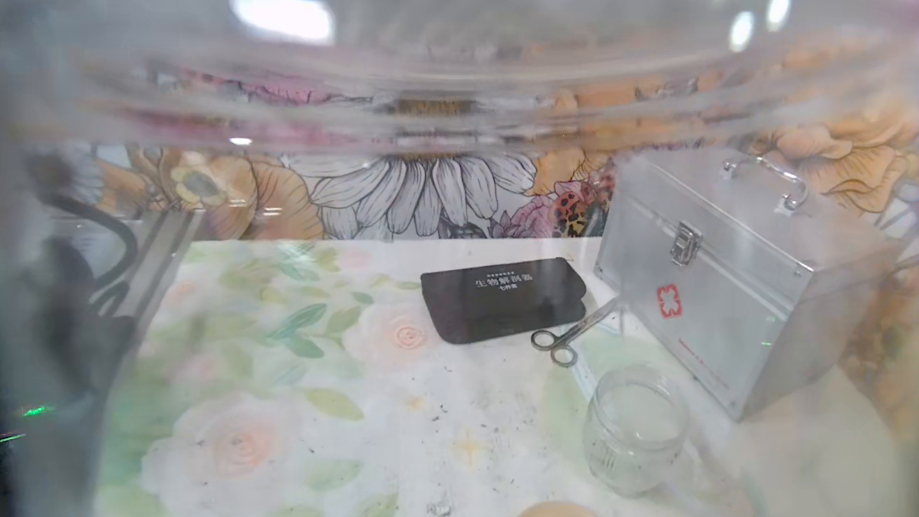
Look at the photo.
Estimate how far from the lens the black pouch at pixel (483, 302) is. About 55.9 cm.
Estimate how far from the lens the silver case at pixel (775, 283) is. About 44.8 cm.
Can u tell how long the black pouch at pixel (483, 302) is That's around 18.2 cm.
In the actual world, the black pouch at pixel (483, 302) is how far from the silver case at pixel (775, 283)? They're about 28.7 cm apart.
